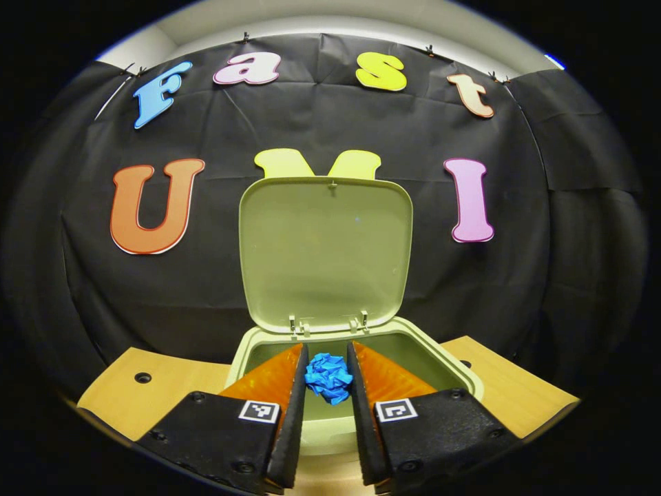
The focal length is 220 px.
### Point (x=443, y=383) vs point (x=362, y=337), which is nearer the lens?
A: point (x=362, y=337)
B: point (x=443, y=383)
B: point (x=443, y=383)

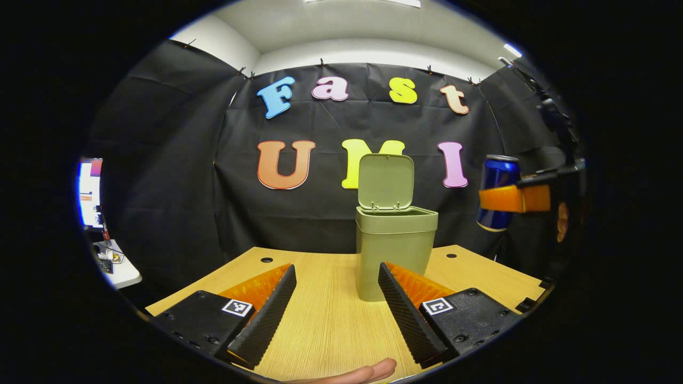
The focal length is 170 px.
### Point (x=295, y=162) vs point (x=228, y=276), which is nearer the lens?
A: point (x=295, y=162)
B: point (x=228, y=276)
B: point (x=228, y=276)

